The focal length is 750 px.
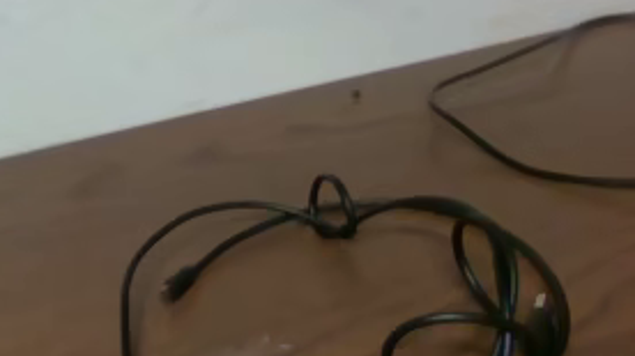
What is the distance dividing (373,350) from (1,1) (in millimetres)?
379

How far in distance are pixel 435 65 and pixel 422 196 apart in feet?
0.668

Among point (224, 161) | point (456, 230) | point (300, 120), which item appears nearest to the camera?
point (456, 230)

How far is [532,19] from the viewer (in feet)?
2.230

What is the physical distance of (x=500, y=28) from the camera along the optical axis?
2.212 ft

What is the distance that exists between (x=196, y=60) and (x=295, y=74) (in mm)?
85

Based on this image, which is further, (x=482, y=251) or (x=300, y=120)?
(x=300, y=120)

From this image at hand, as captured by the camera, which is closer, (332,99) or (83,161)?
(83,161)

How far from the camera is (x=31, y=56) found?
0.552 meters

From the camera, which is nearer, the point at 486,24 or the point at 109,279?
the point at 109,279

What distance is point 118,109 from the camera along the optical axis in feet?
1.945

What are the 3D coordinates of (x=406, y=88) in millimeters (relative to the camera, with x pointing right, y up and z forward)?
(64, 68, 602)

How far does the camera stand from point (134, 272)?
41.8cm

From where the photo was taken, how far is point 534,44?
64.9 centimetres

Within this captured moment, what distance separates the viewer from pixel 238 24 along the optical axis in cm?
59.8

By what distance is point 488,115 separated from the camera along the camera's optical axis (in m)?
0.548

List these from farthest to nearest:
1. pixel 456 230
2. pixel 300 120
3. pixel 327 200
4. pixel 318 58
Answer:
1. pixel 318 58
2. pixel 300 120
3. pixel 327 200
4. pixel 456 230

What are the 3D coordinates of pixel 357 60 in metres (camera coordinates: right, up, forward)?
(0.030, 0.096, 0.644)

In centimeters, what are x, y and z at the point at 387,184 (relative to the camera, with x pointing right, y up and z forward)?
(4.1, -0.5, 47.8)

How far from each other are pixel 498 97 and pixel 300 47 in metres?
0.158

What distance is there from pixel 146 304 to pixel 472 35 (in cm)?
39.8

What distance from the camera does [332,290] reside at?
390mm

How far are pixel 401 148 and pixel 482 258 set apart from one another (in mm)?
134
